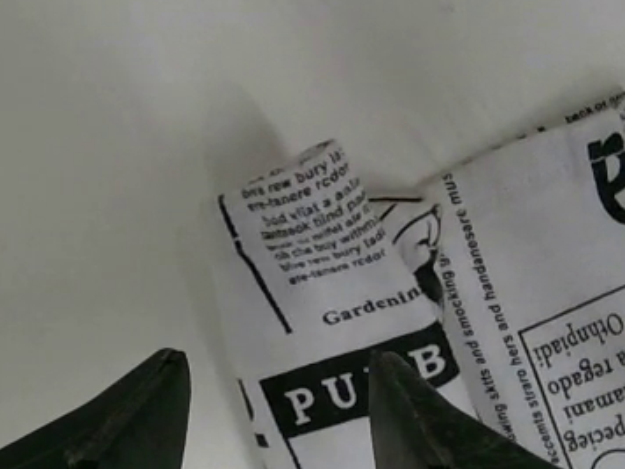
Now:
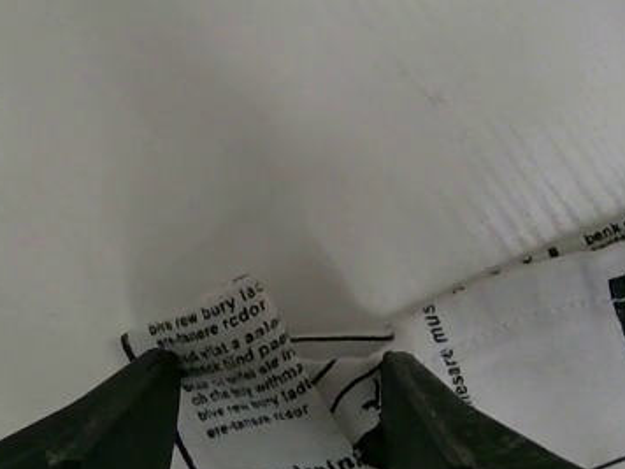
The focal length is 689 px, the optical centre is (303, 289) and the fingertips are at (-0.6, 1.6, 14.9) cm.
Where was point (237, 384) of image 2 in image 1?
[323, 240]
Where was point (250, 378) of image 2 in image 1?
[337, 232]
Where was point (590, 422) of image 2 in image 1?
[571, 268]
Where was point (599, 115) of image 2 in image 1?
[573, 22]
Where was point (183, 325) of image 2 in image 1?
[276, 190]
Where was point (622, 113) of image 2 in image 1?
[590, 20]
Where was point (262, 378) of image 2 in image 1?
[348, 230]
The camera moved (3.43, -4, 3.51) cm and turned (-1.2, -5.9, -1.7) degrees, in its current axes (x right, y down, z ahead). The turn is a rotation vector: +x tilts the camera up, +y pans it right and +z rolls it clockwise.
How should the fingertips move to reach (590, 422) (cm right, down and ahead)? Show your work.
In image 1: (571, 268)
Lens distortion: small
Corrected for the turn = (571, 268) rotated by (1.2, 5.9, 1.7) degrees = (657, 262)
Parallax in y = 262 - 422 = -160 px
Pixels from centre = 262 - 289 = -27 px
Depth = (focal length × move down - pixels from centre × move ahead) / parallax = (689 × (-4) - (-27) × 3.51) / (-160) = (-2756 - (-94.77)) / (-160) = -2661.23 / (-160) = 16.6 cm
Right of the camera = (x - centre x) × depth / focal length = (590 - 303) × 16.6 / 689 = 6.9 cm
Down from the camera = (y - centre y) × depth / focal length = (422 - 289) × 16.6 / 689 = 3.2 cm
Offset = (right, down, depth) - fingertips = (6.9, 3.2, 16.6) - (-0.6, 1.6, 14.9) = (7.5, 1.6, 1.7) cm
Would the fingertips close on that exact spot? no
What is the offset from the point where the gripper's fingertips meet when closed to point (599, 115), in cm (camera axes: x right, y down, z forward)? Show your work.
In image 1: (573, 22)
Lens distortion: small
Corrected for the turn = (573, 22) rotated by (1.2, 5.9, 1.7) degrees = (670, 1)
Parallax in y = 1 - 115 = -114 px
Pixels from centre = 1 - 289 = -288 px
Depth = (focal length × move down - pixels from centre × move ahead) / parallax = (689 × (-4) - (-288) × 3.51) / (-114) = (-2756 - (-1010.88)) / (-114) = -1745.12 / (-114) = 15.3 cm
Right of the camera = (x - centre x) × depth / focal length = (599 - 303) × 15.3 / 689 = 6.6 cm
Down from the camera = (y - centre y) × depth / focal length = (115 - 289) × 15.3 / 689 = -3.9 cm
Offset = (right, down, depth) - fingertips = (6.6, -3.9, 15.3) - (-0.6, 1.6, 14.9) = (7.2, -5.5, 0.4) cm
Would the fingertips close on that exact spot? no
